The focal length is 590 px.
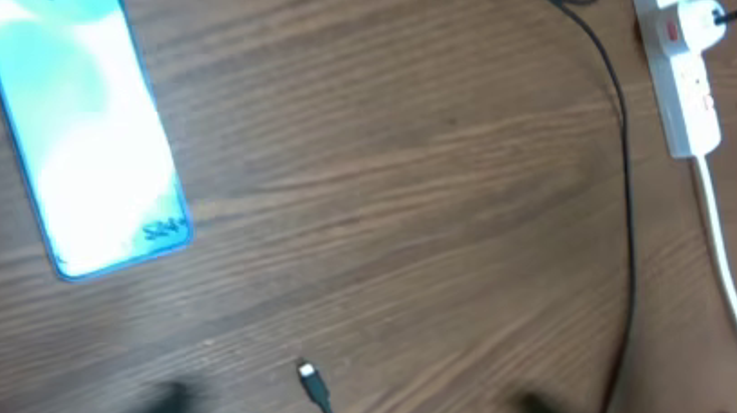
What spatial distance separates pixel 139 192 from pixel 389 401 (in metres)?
0.221

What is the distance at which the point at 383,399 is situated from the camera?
1.349ft

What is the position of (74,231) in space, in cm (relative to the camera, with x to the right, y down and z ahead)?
(-15.8, 1.4, 31.3)

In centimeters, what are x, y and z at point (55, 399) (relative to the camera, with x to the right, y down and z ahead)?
(-16.8, 10.3, 30.9)

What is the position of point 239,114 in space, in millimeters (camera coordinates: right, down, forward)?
(-82, -58, 371)

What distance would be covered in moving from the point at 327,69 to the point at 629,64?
33.1 cm

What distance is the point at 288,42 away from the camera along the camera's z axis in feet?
1.284

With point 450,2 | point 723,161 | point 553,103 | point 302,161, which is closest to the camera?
point 302,161

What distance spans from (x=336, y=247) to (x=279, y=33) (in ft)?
0.487

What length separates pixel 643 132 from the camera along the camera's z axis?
0.578m

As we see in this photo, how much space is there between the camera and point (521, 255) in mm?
486

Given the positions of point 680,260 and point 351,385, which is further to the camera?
point 680,260

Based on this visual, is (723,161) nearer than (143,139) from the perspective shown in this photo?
No

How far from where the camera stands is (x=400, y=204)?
1.404ft

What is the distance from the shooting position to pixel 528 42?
505mm

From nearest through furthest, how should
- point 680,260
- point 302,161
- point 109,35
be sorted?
point 109,35 → point 302,161 → point 680,260

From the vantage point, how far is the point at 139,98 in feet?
1.093

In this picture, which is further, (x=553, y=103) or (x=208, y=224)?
(x=553, y=103)

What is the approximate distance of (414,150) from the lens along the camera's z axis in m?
0.437

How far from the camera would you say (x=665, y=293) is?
1.908 feet

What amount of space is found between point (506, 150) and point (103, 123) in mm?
306

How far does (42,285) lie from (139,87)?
0.398ft

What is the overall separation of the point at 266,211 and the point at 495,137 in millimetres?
207
